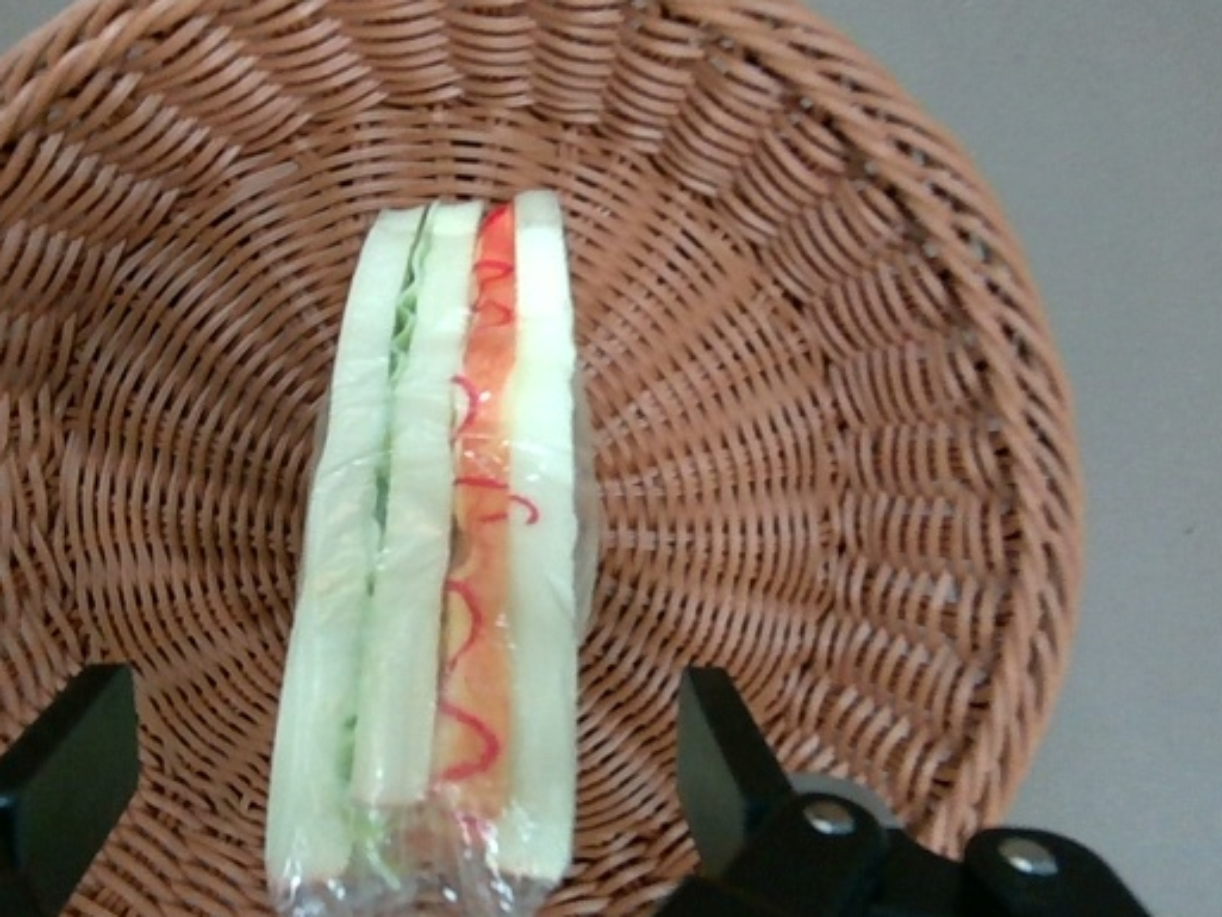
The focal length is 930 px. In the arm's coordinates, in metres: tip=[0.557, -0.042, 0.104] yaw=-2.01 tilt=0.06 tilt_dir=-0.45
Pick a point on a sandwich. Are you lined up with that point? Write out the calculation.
Sandwich: pixel (441, 560)
Where the gripper would land: (414, 679)
Offset right in the image ≈ 0.005 m
Offset up in the image ≈ 0.020 m
Image right, in the arm's axes = (cos(yaw), sin(yaw)) = (cos(-2.01), sin(-2.01)) = (-0.425, -0.905)
Image up, in the arm's axes = (-sin(yaw), cos(yaw)) = (0.905, -0.425)
Move = offset right × image right + offset up × image up = 0.005 × (-0.425, -0.905) + 0.020 × (0.905, -0.425) = (0.016, -0.013) m
New position = tip + move = (0.557, -0.042) + (0.016, -0.013) = (0.573, -0.055) m
Distance to move = √(0.016² + (-0.013)²) = 0.021 m
Lined up (within 0.02 m)? 0.021 ≥ 0.02, so no
